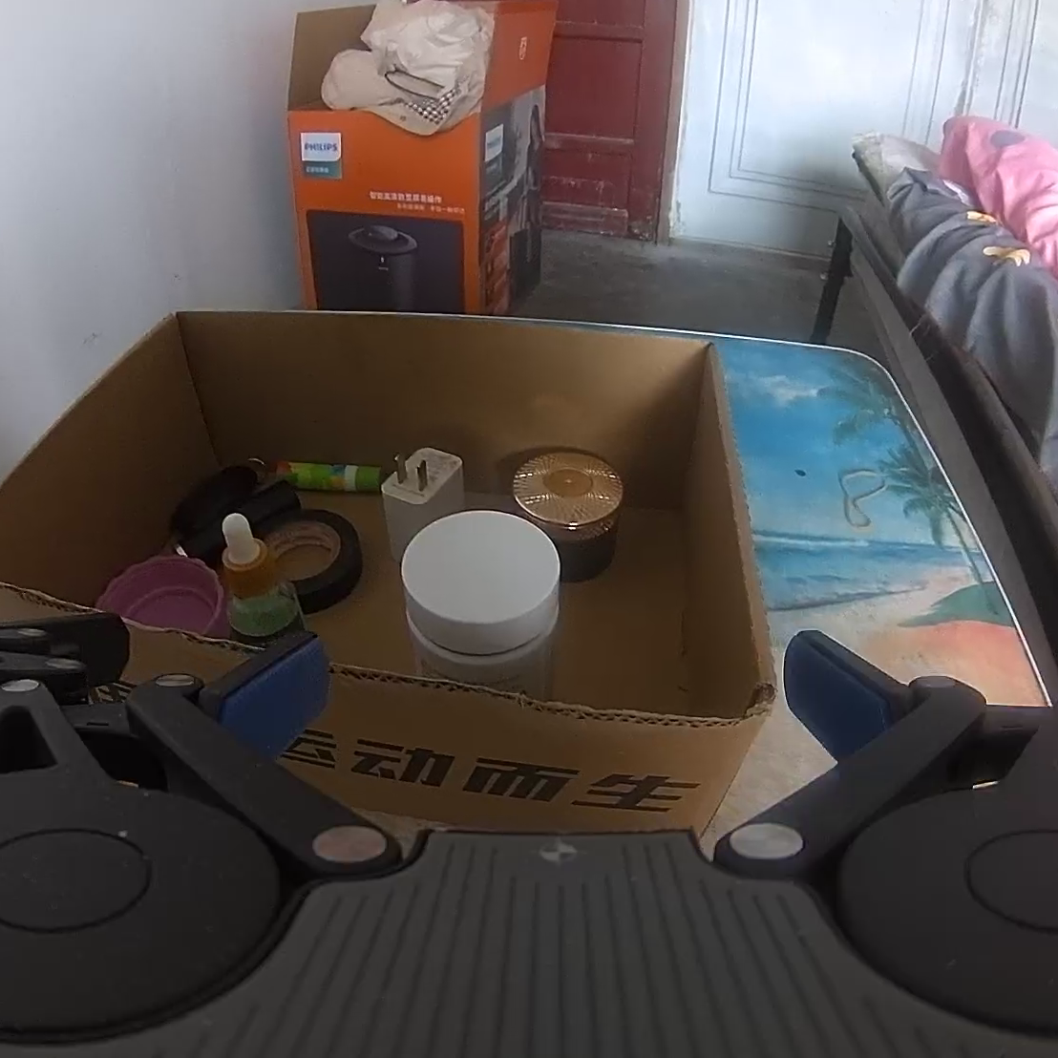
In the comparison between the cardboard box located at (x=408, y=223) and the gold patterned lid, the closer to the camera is the gold patterned lid.
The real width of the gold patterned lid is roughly 53 mm.
